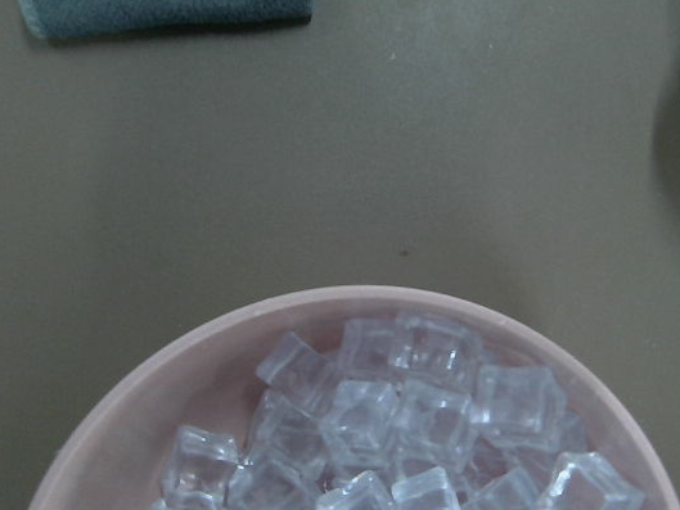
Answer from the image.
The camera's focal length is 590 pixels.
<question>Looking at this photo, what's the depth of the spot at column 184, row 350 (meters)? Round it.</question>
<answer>around 0.19 m</answer>
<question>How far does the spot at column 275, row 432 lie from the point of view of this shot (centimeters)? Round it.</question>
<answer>around 21 cm</answer>
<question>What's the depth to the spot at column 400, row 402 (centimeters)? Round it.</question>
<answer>around 20 cm</answer>
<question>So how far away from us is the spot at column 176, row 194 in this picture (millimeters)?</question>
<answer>around 267 mm</answer>
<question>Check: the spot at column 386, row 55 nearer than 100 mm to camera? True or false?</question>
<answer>false</answer>
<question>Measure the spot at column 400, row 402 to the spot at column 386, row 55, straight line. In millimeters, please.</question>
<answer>around 160 mm</answer>
